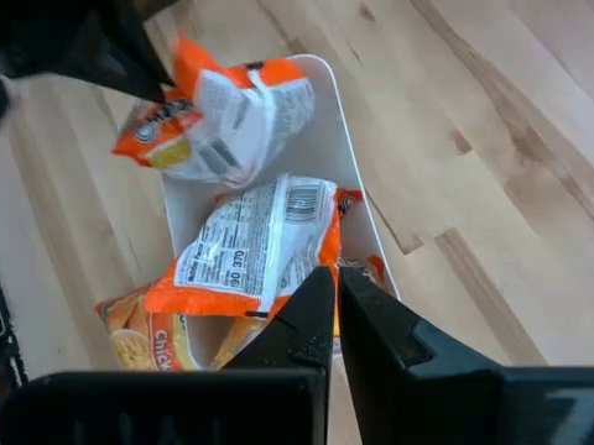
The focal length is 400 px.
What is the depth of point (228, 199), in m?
0.281
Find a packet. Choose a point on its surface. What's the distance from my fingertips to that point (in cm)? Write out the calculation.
Where the fingertips would meet: at (341, 288), depth ≈ 10.9 cm
Packet: at (208, 136), depth ≈ 23.7 cm
Ahead = object depth - fingertip depth = 23.7 - 10.9 = 12.8 cm
Right of the fingertips ≈ -6.6 cm
Down from the fingertips ≈ -6.8 cm
Straight-line distance = √(ahead² + right² + down²) = √(12.8² + (-6.6)² + (-6.8)²) = 15.9 cm
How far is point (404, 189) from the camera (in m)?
0.318
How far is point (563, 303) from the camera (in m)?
0.275
